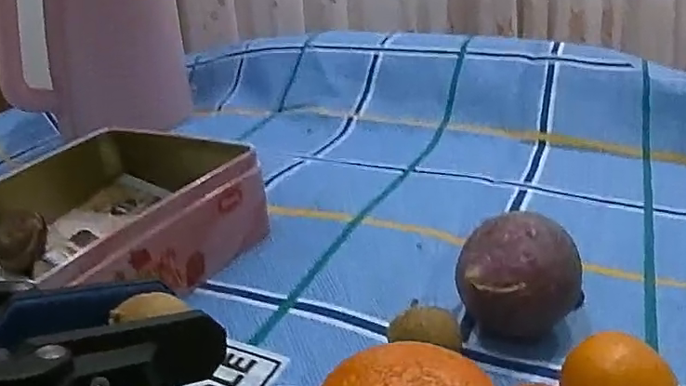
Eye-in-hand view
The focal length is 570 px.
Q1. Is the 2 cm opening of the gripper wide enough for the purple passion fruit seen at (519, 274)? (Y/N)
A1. N

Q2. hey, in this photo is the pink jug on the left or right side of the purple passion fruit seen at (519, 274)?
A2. left

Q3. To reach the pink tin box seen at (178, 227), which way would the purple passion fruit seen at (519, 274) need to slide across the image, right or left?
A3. left

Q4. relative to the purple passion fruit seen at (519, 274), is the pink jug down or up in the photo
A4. up

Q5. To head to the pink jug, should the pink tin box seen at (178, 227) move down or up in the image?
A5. up

